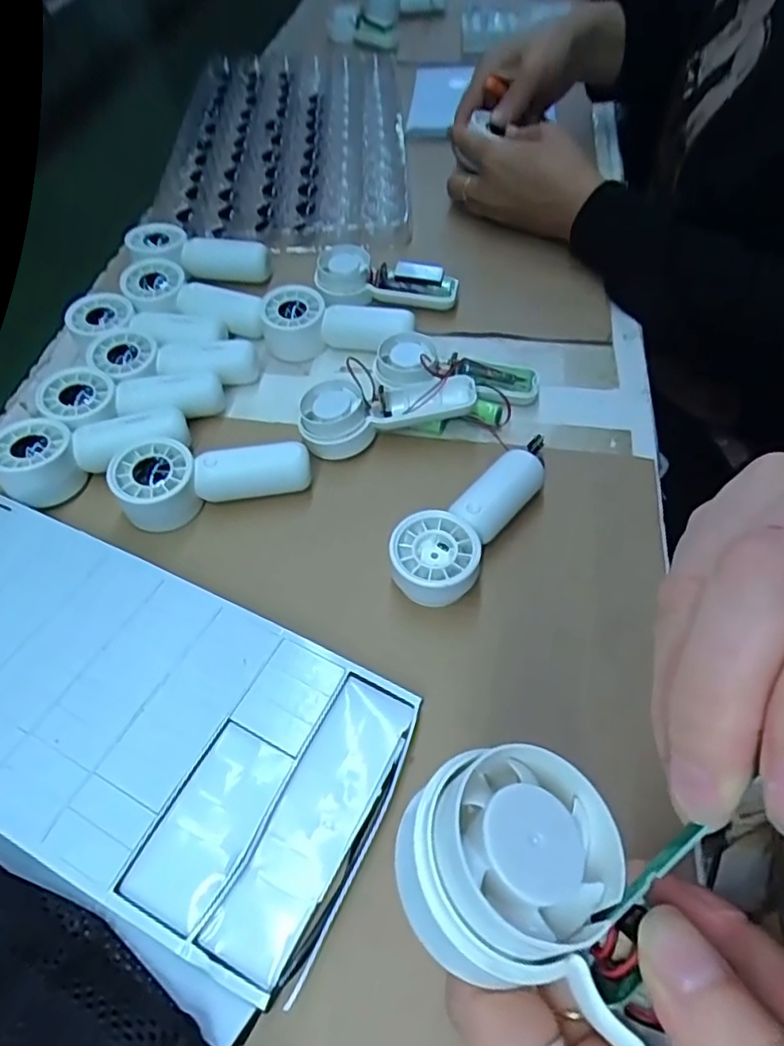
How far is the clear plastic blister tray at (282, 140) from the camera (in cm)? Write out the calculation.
Edge pixels: (152, 206), (410, 204)
True span ≈ 26.6 cm
Span in the image = √((410 - 152)² + (206 - 204)²) = 258 px
Focal length ≈ 610 px
Distance from the camera = focal length × true span / span in the image = 610 × 26.6 / 258 = 62.9 cm
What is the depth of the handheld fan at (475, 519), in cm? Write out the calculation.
Edge pixels: (392, 575), (545, 474)
True span ≈ 10.4 cm
Span in the image = √((545 - 392)² + (575 - 474)²) = 183 px
Distance from the camera = focal length × true span / span in the image = 610 × 10.4 / 183 = 34.7 cm
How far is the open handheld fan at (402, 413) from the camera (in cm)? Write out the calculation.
Edge pixels: (301, 438), (469, 378)
True span ≈ 11.4 cm
Span in the image = √((469 - 301)² + (438 - 378)²) = 178 px
Distance from the camera = focal length × true span / span in the image = 610 × 11.4 / 178 = 39.1 cm
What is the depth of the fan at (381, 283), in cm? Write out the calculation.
Edge pixels: (315, 271), (459, 284)
True span ≈ 11.2 cm
Span in the image = √((459 - 315)² + (284 - 271)²) = 145 px
Distance from the camera = focal length × true span / span in the image = 610 × 11.2 / 145 = 47.1 cm
